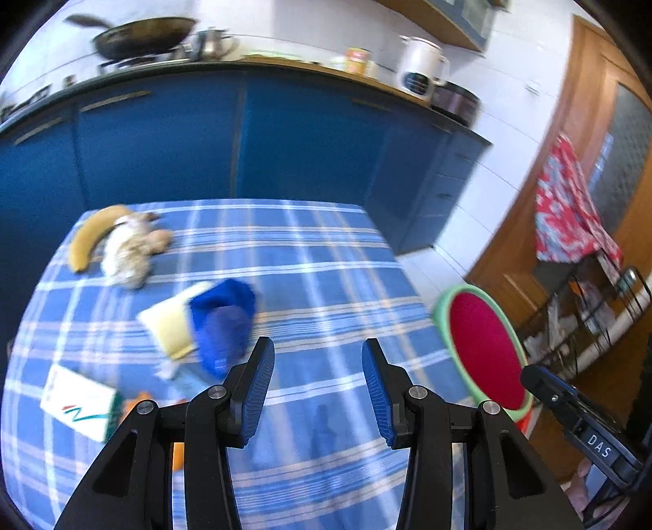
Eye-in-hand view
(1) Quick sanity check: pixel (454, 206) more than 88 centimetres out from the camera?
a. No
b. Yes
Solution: b. Yes
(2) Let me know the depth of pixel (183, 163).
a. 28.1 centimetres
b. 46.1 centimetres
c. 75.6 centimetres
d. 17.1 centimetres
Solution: b. 46.1 centimetres
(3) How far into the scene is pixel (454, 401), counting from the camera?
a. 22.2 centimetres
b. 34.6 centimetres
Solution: a. 22.2 centimetres
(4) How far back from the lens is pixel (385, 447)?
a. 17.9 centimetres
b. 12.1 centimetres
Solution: a. 17.9 centimetres
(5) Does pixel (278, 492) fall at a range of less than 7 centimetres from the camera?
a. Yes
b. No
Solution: b. No
